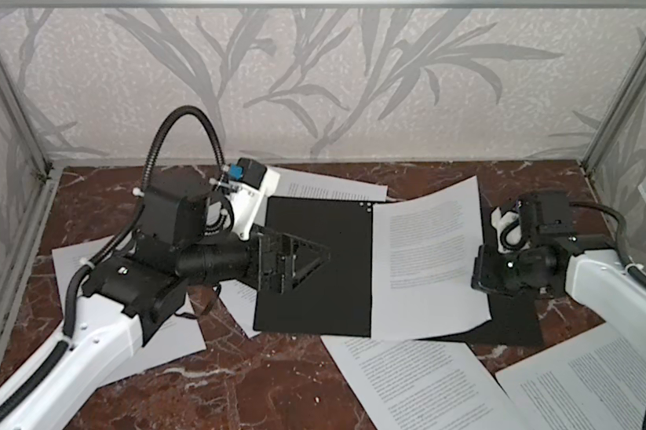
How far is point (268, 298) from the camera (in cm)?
102.4
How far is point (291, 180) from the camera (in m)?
1.21
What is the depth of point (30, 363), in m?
0.48
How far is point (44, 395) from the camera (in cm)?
46.2
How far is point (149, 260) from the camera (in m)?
0.59
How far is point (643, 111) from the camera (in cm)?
111.6
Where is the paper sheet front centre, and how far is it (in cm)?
(445, 416), 89.8 cm
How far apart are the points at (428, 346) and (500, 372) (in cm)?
12.0
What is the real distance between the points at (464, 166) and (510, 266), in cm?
45.1
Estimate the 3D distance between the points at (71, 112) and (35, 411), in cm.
84.1
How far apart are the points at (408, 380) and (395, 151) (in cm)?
52.3
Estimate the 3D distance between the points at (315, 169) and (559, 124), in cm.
52.1
